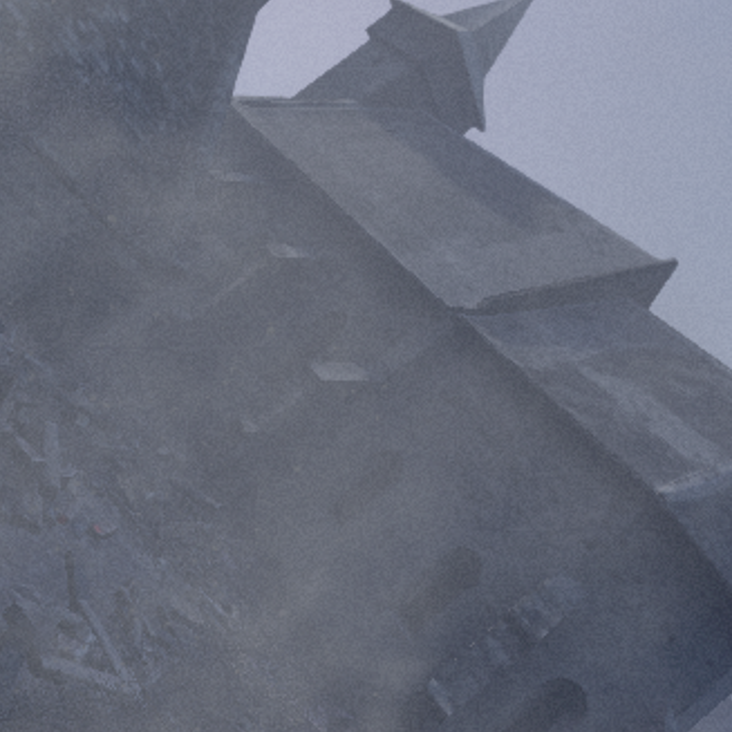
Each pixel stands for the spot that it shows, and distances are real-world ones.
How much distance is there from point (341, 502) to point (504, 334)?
5243mm

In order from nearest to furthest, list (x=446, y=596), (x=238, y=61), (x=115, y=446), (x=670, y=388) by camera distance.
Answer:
(x=115, y=446)
(x=446, y=596)
(x=670, y=388)
(x=238, y=61)

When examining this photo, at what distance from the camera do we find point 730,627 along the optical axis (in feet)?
41.1

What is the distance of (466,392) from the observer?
15.5 meters

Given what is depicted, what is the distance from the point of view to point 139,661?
864cm

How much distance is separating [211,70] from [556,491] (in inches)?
463

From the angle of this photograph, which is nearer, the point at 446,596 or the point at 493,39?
the point at 446,596

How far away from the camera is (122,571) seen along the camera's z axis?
10.4 metres

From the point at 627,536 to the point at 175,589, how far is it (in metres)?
7.89

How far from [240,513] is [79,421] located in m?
5.19

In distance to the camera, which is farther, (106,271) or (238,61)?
(238,61)

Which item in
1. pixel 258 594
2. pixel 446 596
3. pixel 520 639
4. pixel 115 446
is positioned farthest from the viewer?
pixel 258 594

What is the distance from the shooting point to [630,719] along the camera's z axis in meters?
12.4

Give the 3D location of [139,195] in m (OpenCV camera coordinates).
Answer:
(-4.16, -3.14, 13.90)

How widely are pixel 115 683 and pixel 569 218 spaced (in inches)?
720

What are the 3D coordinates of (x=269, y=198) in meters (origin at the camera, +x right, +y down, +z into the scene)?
(-2.72, -4.84, 21.46)

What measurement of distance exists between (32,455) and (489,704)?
8.65m

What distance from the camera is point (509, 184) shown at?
2305cm

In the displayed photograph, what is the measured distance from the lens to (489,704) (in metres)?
12.4

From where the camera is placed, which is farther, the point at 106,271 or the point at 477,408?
the point at 477,408

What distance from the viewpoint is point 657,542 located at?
41.3 ft

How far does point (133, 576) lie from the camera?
34.7 feet

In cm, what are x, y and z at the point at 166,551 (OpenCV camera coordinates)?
(-320, 305, 1175)
